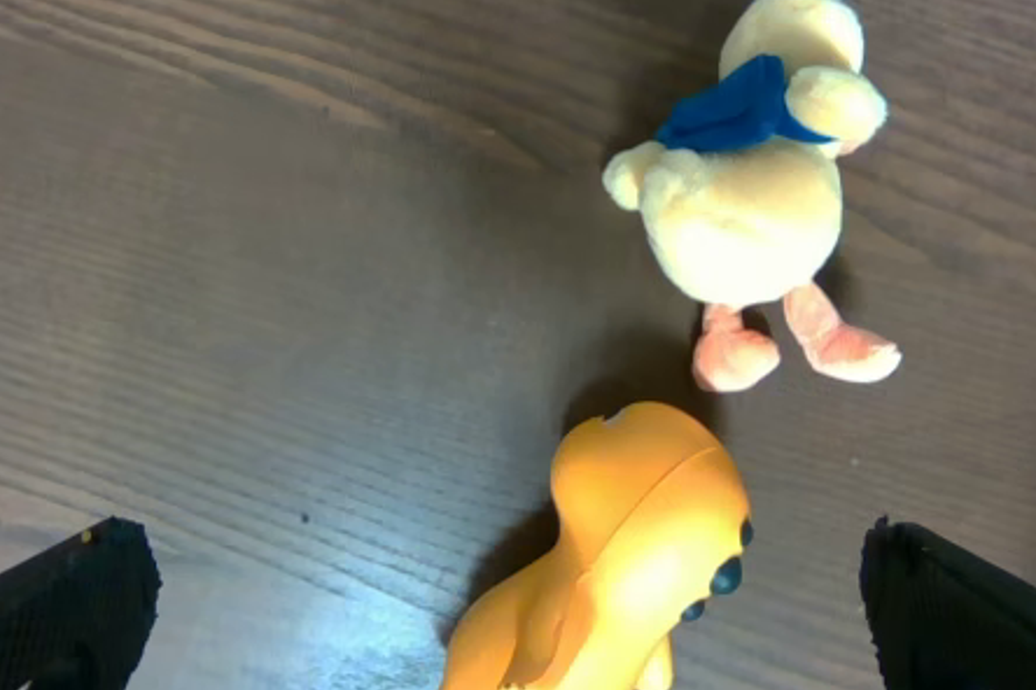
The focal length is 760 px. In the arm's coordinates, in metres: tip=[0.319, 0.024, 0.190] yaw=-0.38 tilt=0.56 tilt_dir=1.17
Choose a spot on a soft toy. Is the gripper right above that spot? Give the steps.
Soft toy: at (731, 185)
Where the gripper would land: (488, 436)
Error right in the picture ≈ 0.076 m
Error up in the picture ≈ 0.085 m
Picture right, in the arm's axes = (cos(yaw), sin(yaw)) = (cos(-0.38), sin(-0.38)) = (0.929, -0.371)
Picture up, in the arm's axes = (-sin(yaw), cos(yaw)) = (0.371, 0.929)
Move = error right × picture right + error up × picture up = 0.076 × (0.929, -0.371) + 0.085 × (0.371, 0.929) = (0.102, 0.051) m
Goal = tip + move = (0.319, 0.024) + (0.102, 0.051) = (0.421, 0.075) m
Distance to move = √(0.102² + 0.051²) = 0.114 m
Lined up (within 0.02 m)? 0.114 ≥ 0.02, so no
